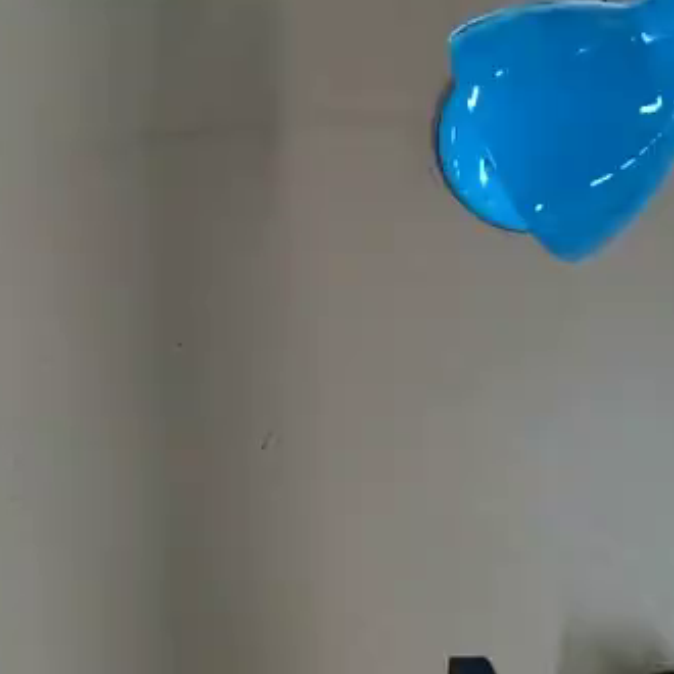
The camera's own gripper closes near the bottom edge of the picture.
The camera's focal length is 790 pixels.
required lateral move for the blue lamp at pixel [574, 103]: Right.
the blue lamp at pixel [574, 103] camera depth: 29 cm.
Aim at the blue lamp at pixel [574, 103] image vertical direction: Up.
